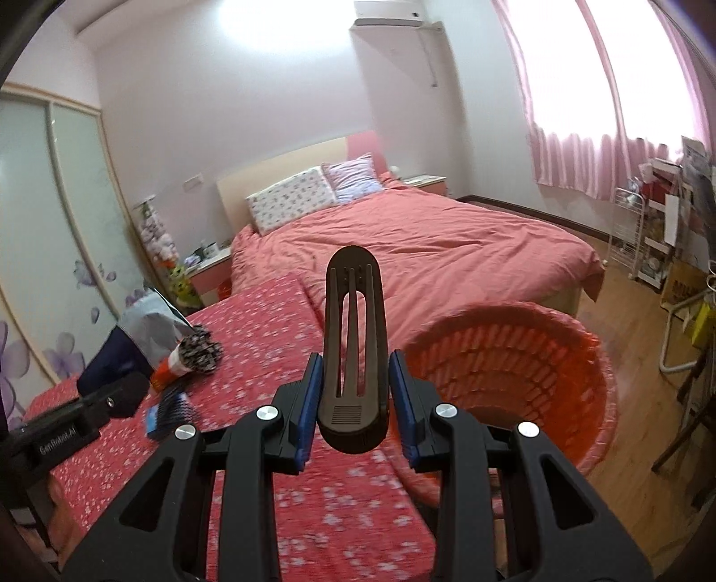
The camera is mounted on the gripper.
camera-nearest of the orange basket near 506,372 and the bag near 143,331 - the bag
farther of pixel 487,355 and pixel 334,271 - pixel 487,355
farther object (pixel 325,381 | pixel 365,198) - pixel 365,198
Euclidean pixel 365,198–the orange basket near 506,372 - 1.92 m
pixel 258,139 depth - 1.98 m
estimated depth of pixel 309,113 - 2.03 m
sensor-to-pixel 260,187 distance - 2.06 m
